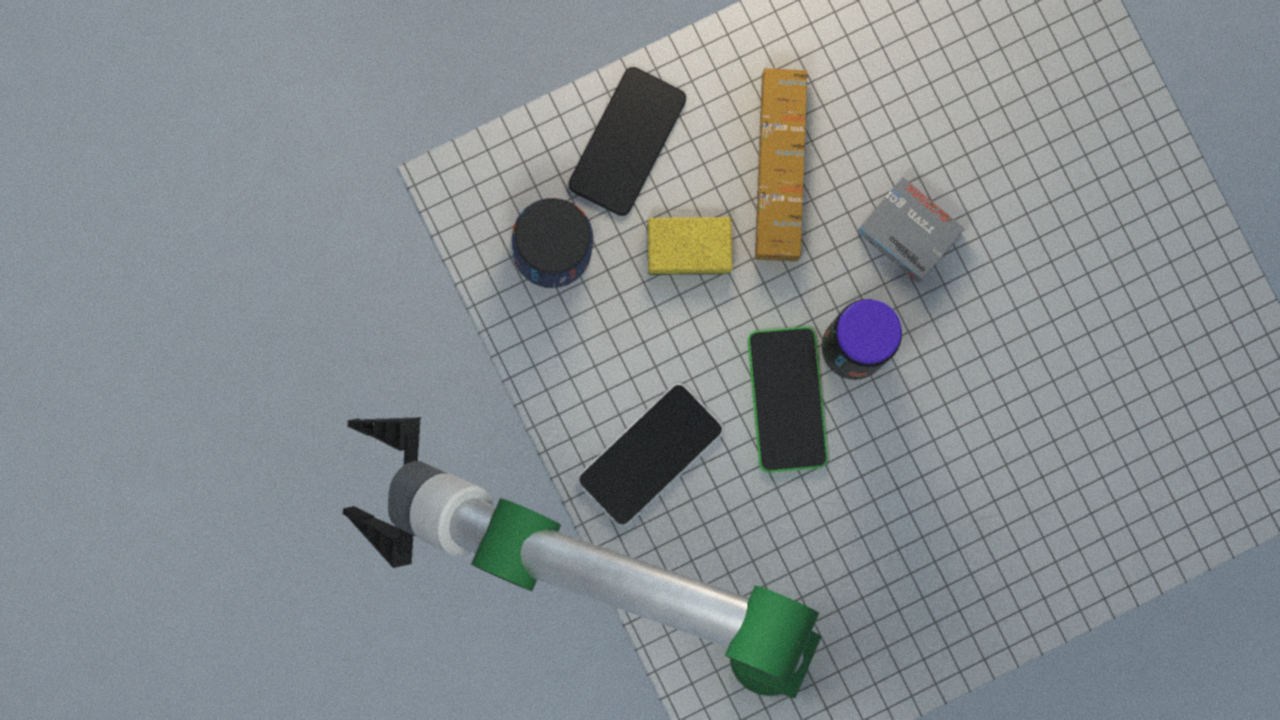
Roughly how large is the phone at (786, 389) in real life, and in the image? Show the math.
Physical span ~ 15.0 cm
Endpoints: (781, 329), (794, 470)
Span in the image = sqrt((794 - 781)**2 + (470 - 329)**2) = 142 px
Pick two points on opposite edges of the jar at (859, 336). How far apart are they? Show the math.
Physical span ~ 6.7 cm
Endpoints: (838, 315), (885, 363)
Span in the image = sqrt((885 - 838)**2 + (363 - 315)**2) = 67 px
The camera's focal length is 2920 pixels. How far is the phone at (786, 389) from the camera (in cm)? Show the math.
Depth = focal length * physical span / span in the image = 2920 * 15.0 / 142 = 308.5 cm
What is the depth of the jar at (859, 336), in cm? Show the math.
Depth = focal length * physical span / span in the image = 2920 * 6.7 / 67 = 292.0 cm
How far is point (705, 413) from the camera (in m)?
3.063
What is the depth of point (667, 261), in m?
3.059
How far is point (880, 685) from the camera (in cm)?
304.7
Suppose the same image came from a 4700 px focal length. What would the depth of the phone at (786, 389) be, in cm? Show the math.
Depth = focal length * physical span / span in the image = 4700 * 15.0 / 142 = 496.5 cm
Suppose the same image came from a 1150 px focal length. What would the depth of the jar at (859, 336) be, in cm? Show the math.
Depth = focal length * physical span / span in the image = 1150 * 6.7 / 67 = 115.0 cm
